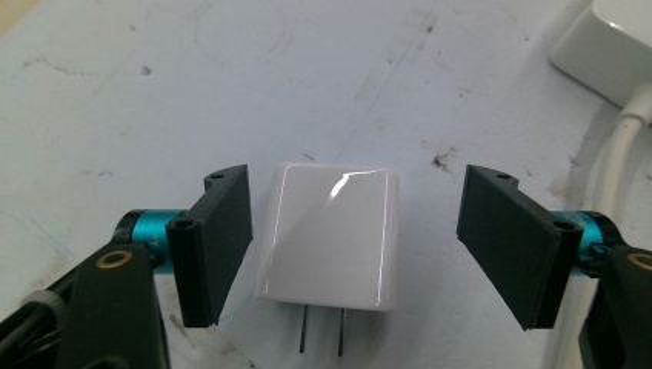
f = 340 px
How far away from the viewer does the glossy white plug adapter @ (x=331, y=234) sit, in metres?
0.112 m

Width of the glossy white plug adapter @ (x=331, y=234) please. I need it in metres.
0.044 m

